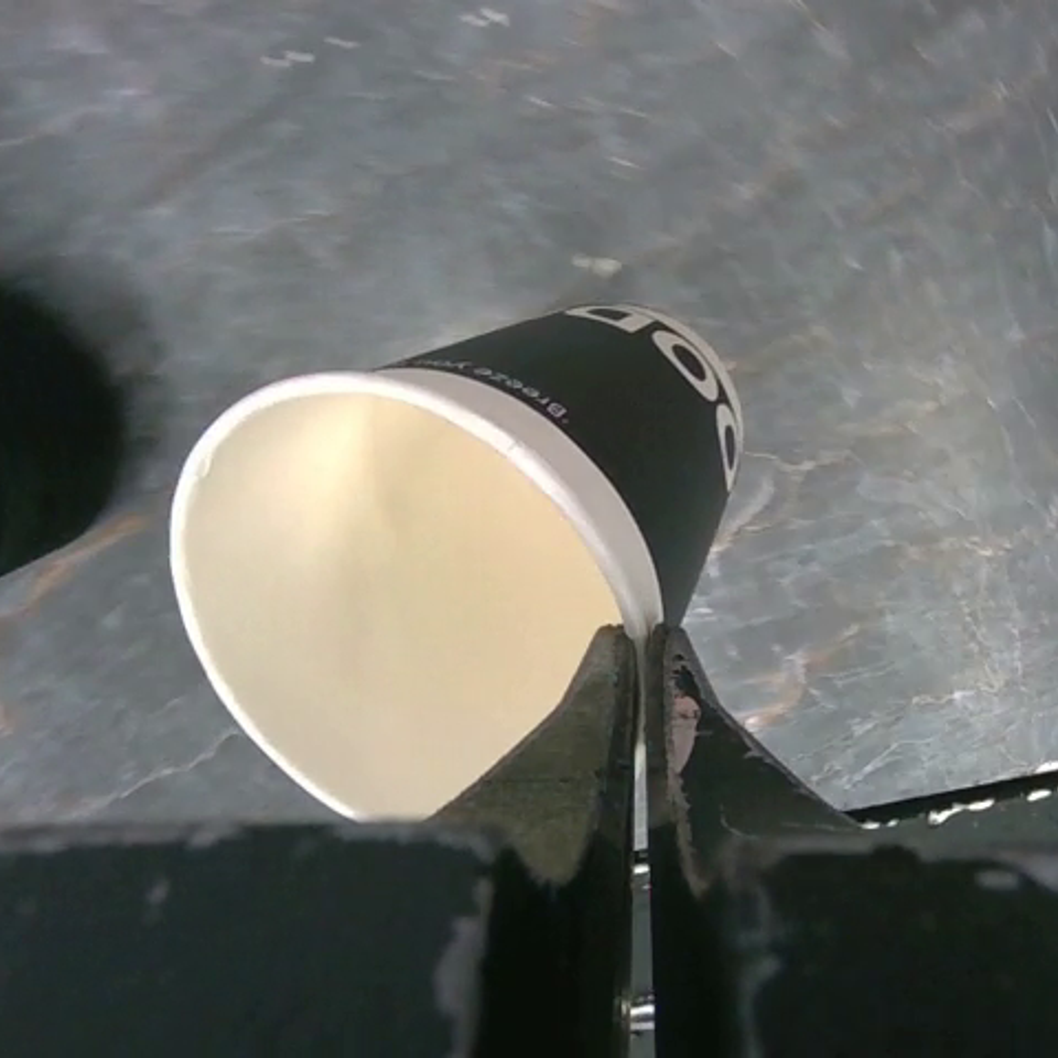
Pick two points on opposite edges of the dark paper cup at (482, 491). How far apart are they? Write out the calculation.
Physical size ≈ 12.0 cm
Edges: (224, 695), (688, 330)
Apparent size = sqrt((688 - 224)^2 + (695 - 330)^2) = 590 px
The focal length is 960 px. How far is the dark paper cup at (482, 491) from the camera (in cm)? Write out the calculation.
Distance from the camera = focal length * physical size / apparent size = 960 * 12.0 / 590 = 19.5 cm
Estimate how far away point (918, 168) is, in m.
0.289
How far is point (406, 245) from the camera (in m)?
0.301
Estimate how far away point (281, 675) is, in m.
0.173
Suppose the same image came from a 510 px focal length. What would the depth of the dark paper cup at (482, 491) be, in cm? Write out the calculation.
Distance from the camera = focal length * physical size / apparent size = 510 * 12.0 / 590 = 10.4 cm
